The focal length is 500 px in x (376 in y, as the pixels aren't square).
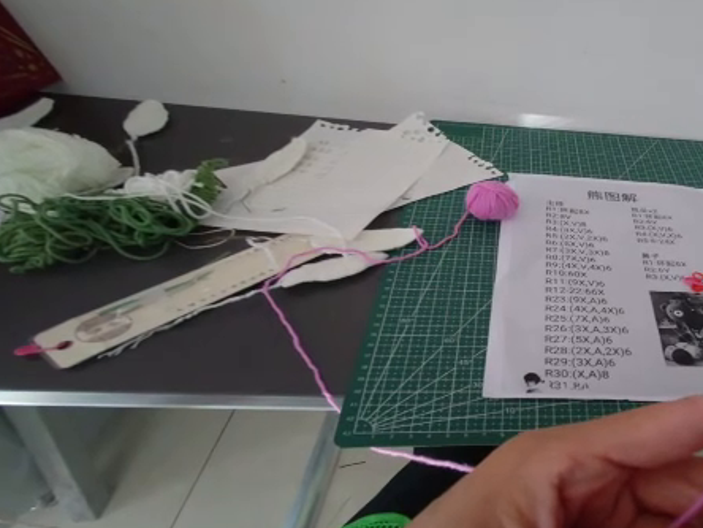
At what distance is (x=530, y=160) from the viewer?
0.49 metres

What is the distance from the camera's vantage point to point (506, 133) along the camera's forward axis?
0.53 meters

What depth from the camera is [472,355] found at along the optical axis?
1.048ft

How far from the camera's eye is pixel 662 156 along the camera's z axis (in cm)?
47.4

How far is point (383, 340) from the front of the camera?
1.119 feet

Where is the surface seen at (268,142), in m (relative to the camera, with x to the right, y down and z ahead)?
(-0.070, -0.151, 0.548)

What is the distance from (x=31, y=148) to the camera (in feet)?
1.48

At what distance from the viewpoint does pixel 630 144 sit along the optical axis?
0.50 metres

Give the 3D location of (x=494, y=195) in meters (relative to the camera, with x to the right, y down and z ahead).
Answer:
(0.105, -0.072, 0.390)

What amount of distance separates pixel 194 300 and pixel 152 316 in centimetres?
2.5

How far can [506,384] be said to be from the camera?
0.969 ft

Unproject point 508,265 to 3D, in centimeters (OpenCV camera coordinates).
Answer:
(11.2, 0.1, 37.5)

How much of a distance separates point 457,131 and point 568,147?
0.12 metres

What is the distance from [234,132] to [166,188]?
160mm

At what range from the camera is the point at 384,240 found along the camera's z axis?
1.328 ft

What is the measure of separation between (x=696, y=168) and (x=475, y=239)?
28.0 centimetres

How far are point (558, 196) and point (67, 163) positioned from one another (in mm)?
358
